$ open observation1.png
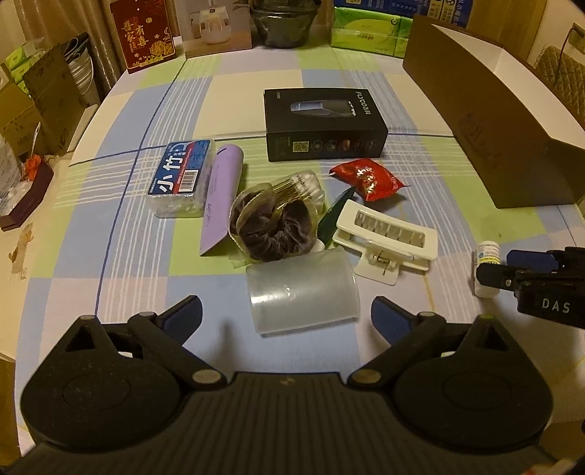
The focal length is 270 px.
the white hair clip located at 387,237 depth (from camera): 204 millimetres
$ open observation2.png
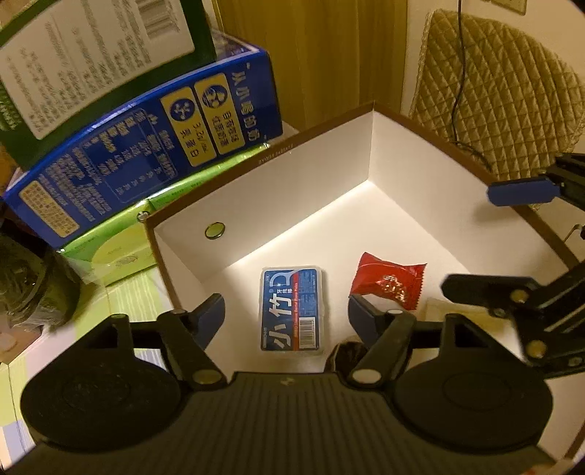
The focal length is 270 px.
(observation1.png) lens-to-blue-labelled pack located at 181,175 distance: 236 millimetres
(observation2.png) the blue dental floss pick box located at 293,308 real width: 51 millimetres
